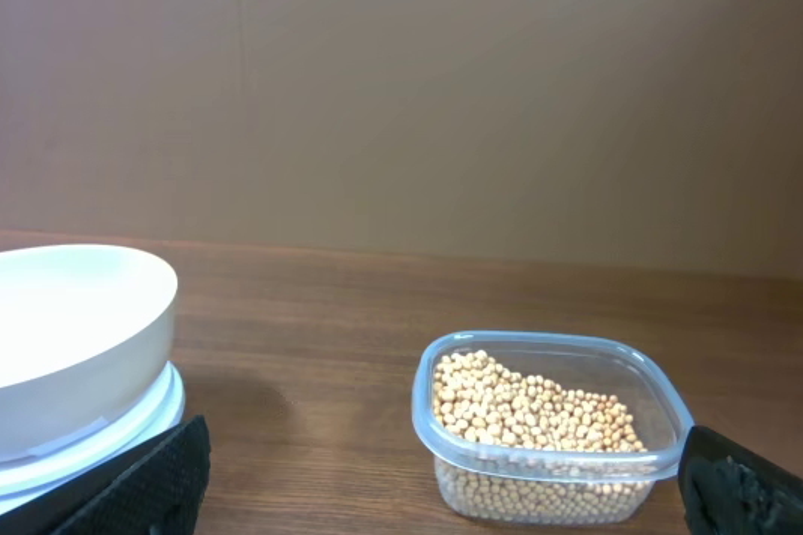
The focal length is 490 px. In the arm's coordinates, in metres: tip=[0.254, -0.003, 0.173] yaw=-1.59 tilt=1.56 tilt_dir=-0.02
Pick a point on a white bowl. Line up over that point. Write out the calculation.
White bowl: pixel (71, 302)
Where the gripper would land: below the image
Gap right in the image: about -0.260 m
Gap up in the image: about 0.230 m
Image right, in the arm's axes = (cos(yaw), sin(yaw)) = (cos(-1.59), sin(-1.59)) = (-0.019, -1.000)
Image up, in the arm's axes = (-sin(yaw), cos(yaw)) = (1.000, -0.019)
Move = gap right * image right + gap up * image up = -0.260 * (-0.019, -1.000) + 0.230 * (1.000, -0.019) = (0.235, 0.256) m
New position = tip + move = (0.254, -0.003) + (0.235, 0.256) = (0.489, 0.253) m
Distance to move = sqrt(0.235^2 + 0.256^2) = 0.348 m
Lined up before moving (within 0.02 m)? 0.348 >= 0.02, so no
